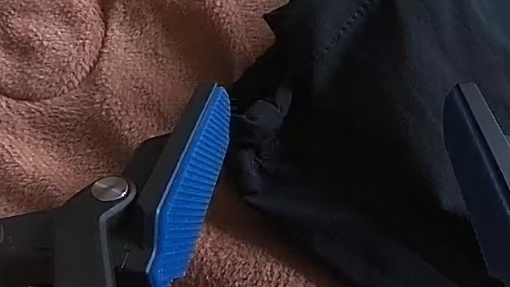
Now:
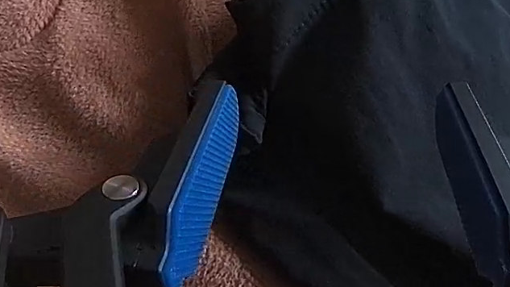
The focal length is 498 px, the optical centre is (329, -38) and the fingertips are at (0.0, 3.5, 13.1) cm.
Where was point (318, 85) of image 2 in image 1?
[364, 96]
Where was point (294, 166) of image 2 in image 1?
[346, 175]
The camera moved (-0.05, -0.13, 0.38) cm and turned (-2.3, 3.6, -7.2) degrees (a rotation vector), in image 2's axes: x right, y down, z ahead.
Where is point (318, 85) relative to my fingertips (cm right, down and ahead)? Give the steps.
Match in image 1: (364, 96)
Lens distortion: small
With the camera's turn undone = (364, 96) rotated by (2.3, -3.6, 7.2) degrees = (317, 76)
Disparity in y = 76 − 85 = -9 px, too small to triangulate
Depth by eye ≈ 13.6 cm
Right of the camera = (x − centre x) × depth / focal length = (318 − 329) × 13.6 / 498 = -0.3 cm
Down from the camera = (y − centre y) × depth / focal length = (85 − (-38)) × 13.6 / 498 = 3.4 cm
From the fingertips = (right, down, depth) − fingertips = (-0.3, 3.4, 13.6) − (0.0, 3.5, 13.1) = (-0.3, -0.1, 0.5) cm
Between the fingers? maybe
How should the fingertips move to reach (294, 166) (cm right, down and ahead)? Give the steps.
Match in image 1: (346, 175)
Lens distortion: too large to triangulate
Depth by eye ≈ 12.5 cm
Right of the camera ≈ -1.0 cm
Down from the camera ≈ 5.5 cm
From the fingertips = (right, down, depth) − fingertips = (-1.0, 5.5, 12.5) − (0.0, 3.5, 13.1) = (-1.0, 2.0, -0.6) cm
Between the fingers? maybe
